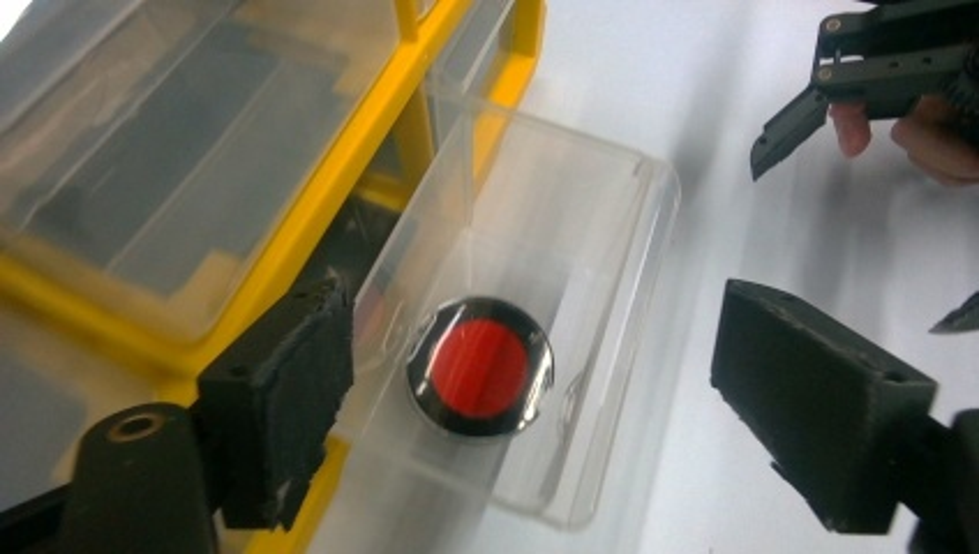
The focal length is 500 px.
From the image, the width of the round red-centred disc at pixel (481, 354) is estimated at 0.040 m.
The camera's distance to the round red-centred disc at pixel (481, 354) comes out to 0.213 m.
